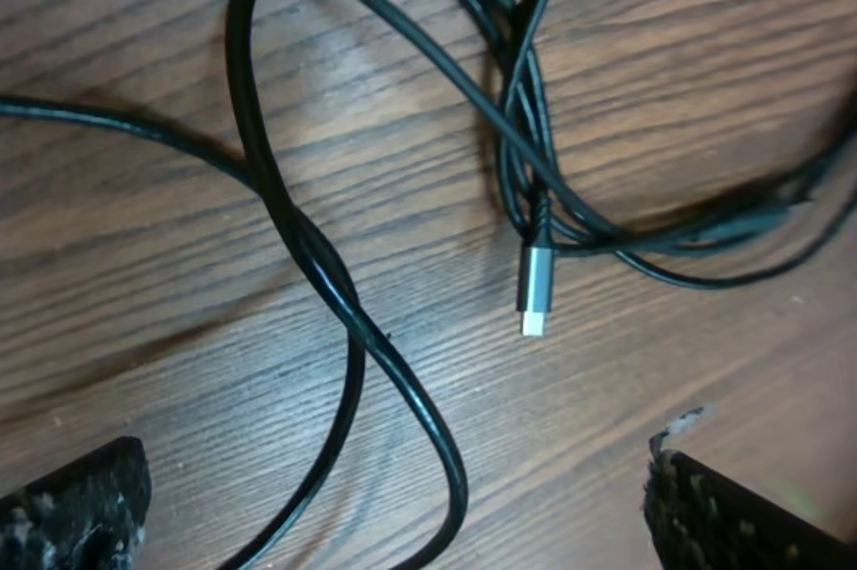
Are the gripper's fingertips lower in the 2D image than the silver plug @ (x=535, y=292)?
Yes.
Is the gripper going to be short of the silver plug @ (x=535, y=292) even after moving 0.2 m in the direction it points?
No.
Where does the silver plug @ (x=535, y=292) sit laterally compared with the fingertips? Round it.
4 cm to the right.
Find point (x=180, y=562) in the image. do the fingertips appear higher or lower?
Higher.
